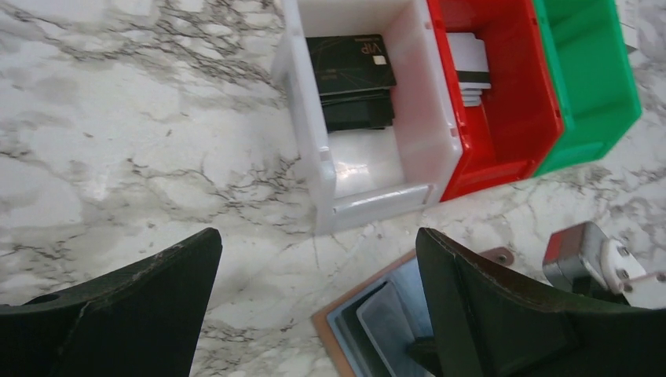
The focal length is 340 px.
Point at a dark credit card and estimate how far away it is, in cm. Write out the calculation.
Location: (350, 58)
Opposite edges: (348, 36), (354, 91)
Size in the image = √((354 − 348)² + (91 − 36)²) = 55 px
Physical size ≈ 5.1 cm
Depth = focal length × physical size / size in the image = 340 × 5.1 / 55 = 31.5 cm
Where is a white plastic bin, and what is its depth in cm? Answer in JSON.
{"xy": [378, 173], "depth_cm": 32.9}
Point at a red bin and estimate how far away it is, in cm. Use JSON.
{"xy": [510, 129], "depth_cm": 35.7}
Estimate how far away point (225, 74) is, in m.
0.292
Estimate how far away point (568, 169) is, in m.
0.421
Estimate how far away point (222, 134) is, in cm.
28.6
